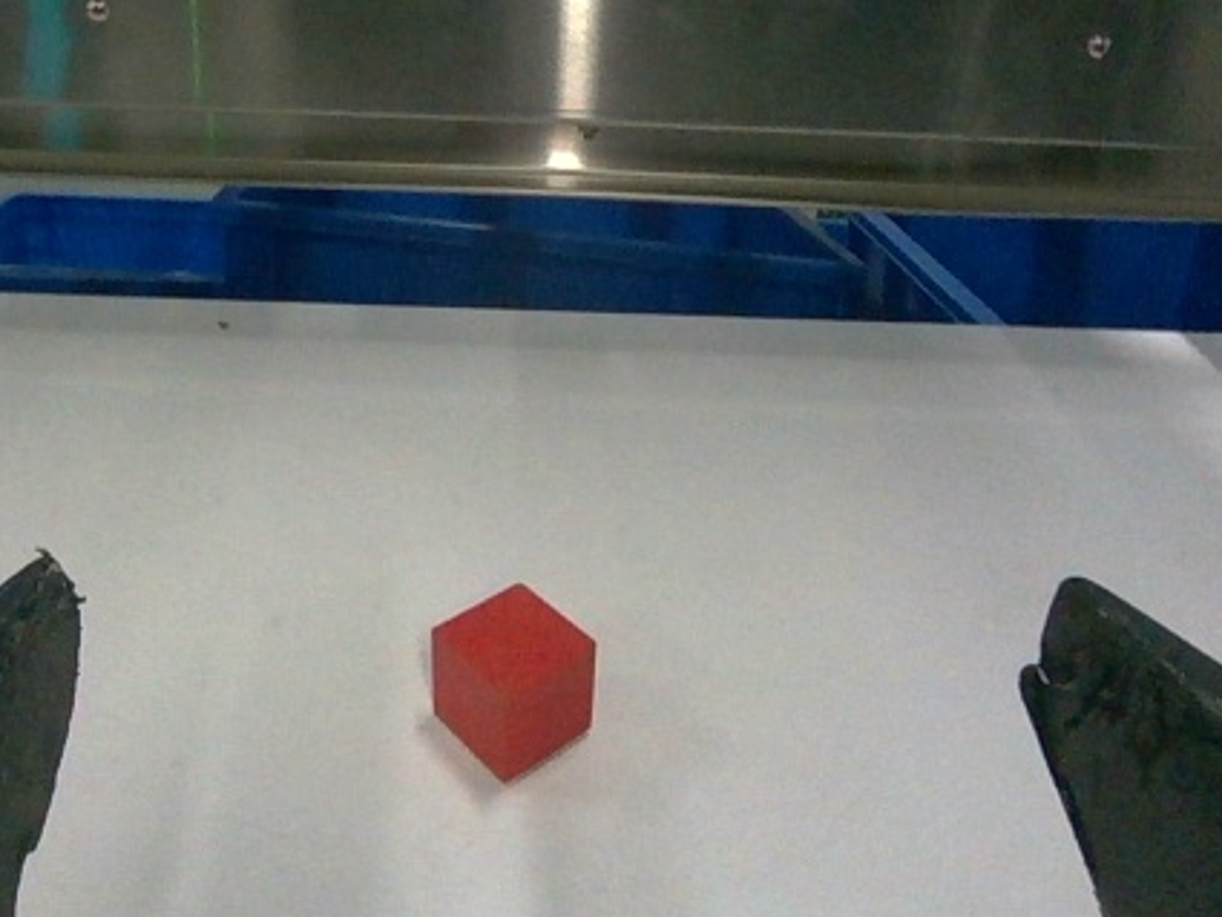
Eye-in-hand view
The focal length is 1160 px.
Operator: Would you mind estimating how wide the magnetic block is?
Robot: Roughly 52 mm
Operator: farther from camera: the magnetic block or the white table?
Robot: The white table
